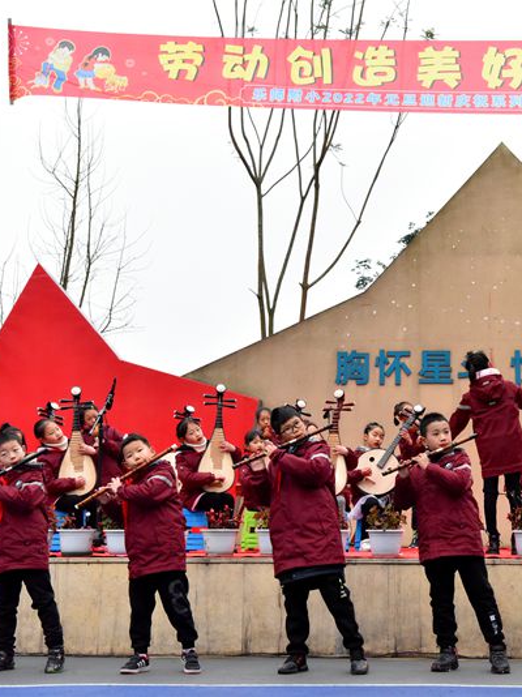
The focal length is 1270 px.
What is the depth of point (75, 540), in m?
10.555
